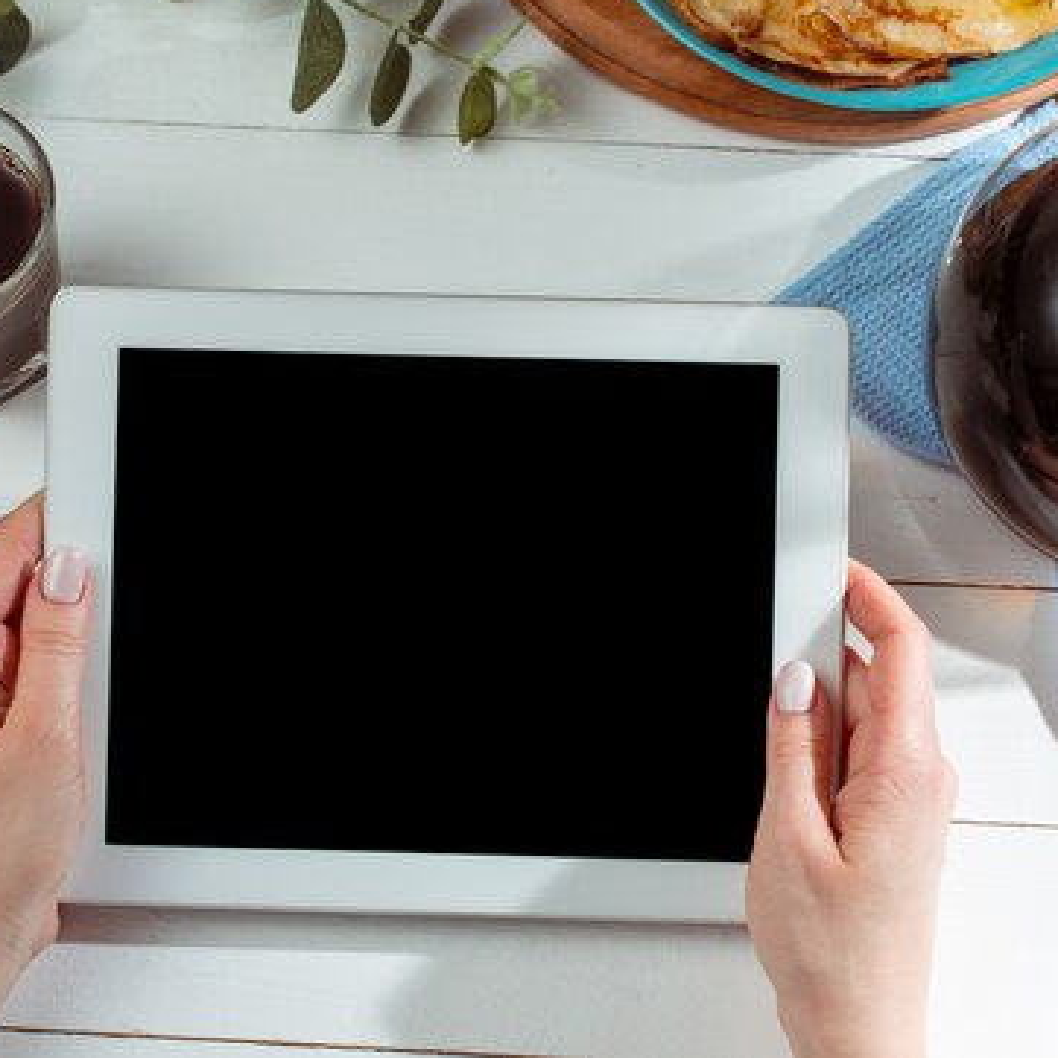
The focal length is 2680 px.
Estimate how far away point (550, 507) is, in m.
0.793
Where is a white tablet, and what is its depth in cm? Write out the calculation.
Position in the image: (439, 594)
Opposite edges: (94, 606), (843, 571)
Size in pixels = √((843 − 94)² + (606 − 571)²) = 750 px
Physical size ≈ 22.1 cm
Depth = focal length × physical size / size in pixels = 2680 × 22.1 / 750 = 79.0 cm
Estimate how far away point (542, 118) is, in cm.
87.8
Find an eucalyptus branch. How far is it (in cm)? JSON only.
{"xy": [358, 4], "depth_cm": 84.6}
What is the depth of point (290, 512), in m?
0.793
